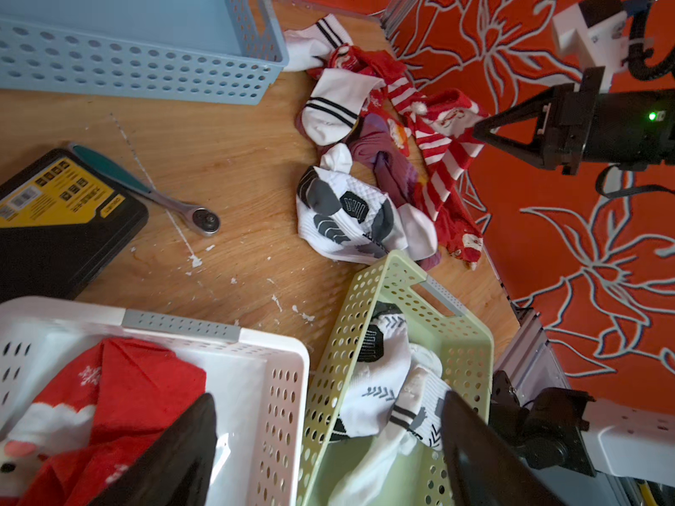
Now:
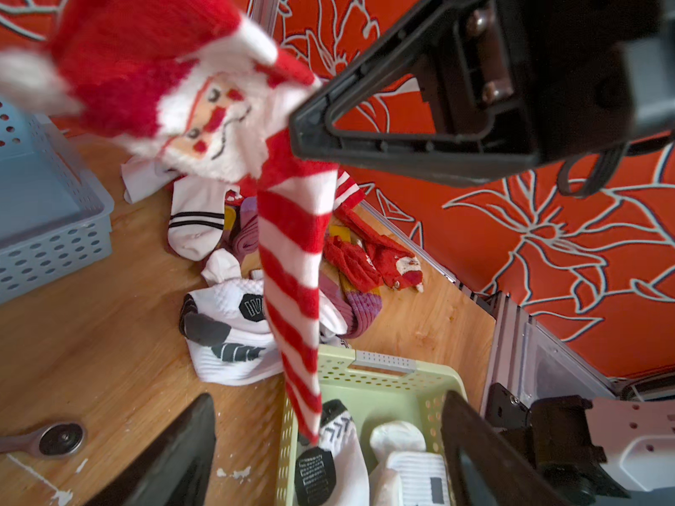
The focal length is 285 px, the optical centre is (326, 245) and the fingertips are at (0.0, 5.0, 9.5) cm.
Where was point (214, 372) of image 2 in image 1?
[311, 234]
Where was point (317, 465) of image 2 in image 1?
[371, 338]
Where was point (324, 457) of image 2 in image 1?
[378, 335]
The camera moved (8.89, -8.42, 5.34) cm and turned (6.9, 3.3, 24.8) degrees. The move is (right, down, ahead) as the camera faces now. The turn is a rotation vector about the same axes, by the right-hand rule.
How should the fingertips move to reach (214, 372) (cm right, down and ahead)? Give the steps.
In image 1: (311, 234)
Lens distortion: small, but non-square pixels can throw off triangulation
Depth ≈ 30.8 cm
Right of the camera ≈ -12.2 cm
Down from the camera ≈ 12.9 cm
From the fingertips = (right, down, depth) - fingertips = (-12.2, 12.9, 30.8) - (0.0, 5.0, 9.5) = (-12.2, 7.9, 21.3) cm
Is that point where the fingertips would close? no
